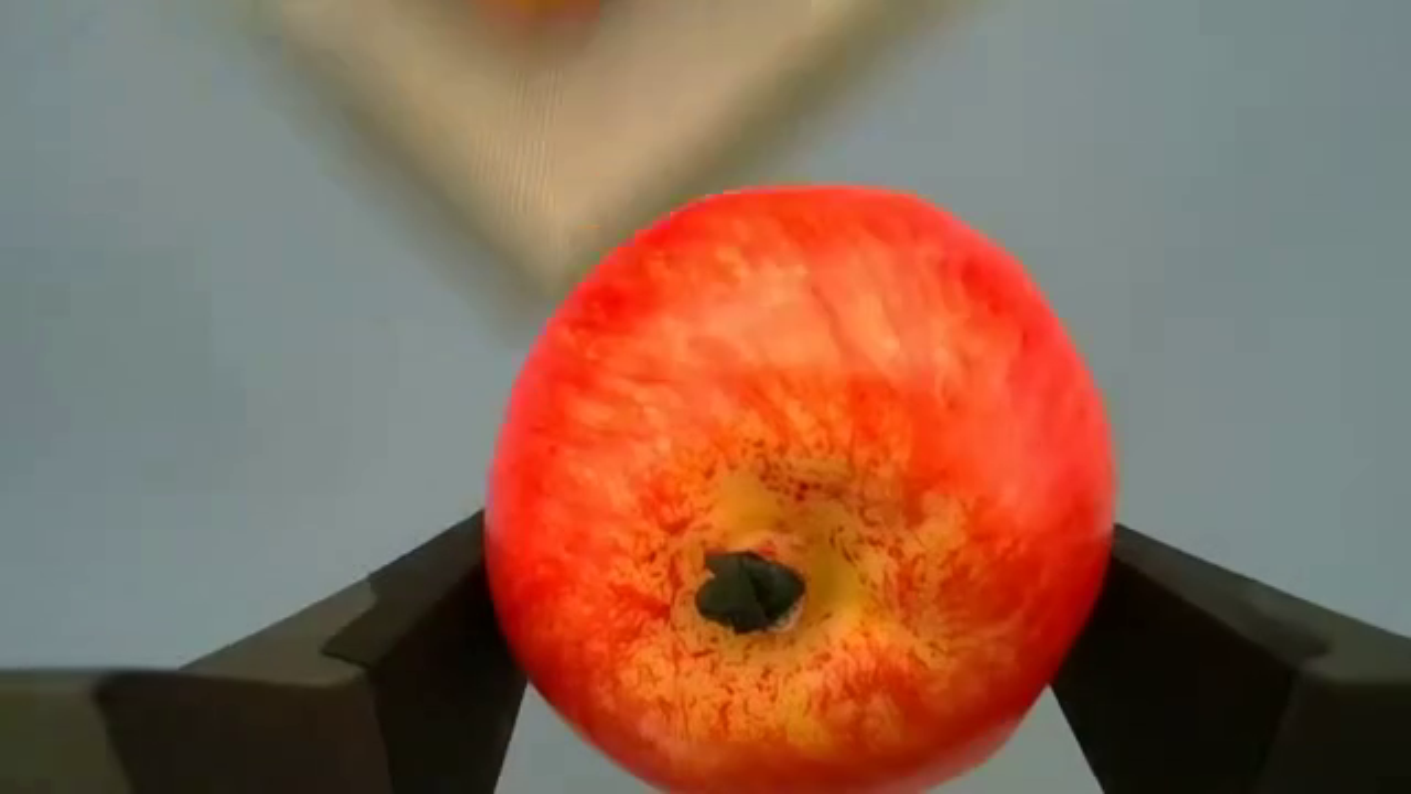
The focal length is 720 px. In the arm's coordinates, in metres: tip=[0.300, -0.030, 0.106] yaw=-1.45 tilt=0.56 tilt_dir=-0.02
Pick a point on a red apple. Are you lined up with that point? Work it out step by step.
Red apple: at (805, 481)
Where the gripper would land: (777, 529)
Error right in the picture ≈ -0.005 m (as if seen from straight overhead; perspective puts the point's pixel right of the landing spot)
Error up in the picture ≈ 0.003 m
Picture right, in the arm's axes = (cos(yaw), sin(yaw)) = (cos(-1.45), sin(-1.45)) = (0.121, -0.993)
Picture up, in the arm's axes = (-sin(yaw), cos(yaw)) = (0.993, 0.121)
Move = error right · picture right + error up · picture up = -0.005 · (0.121, -0.993) + 0.003 · (0.993, 0.121) = (0.002, 0.005) m
Goal = tip + move = (0.300, -0.030) + (0.002, 0.005) = (0.302, -0.025) m
Length of the move = √(0.002² + 0.005²) = 0.005 m
Lined up (within 0.02 m)? 0.005 < 0.02, so yes
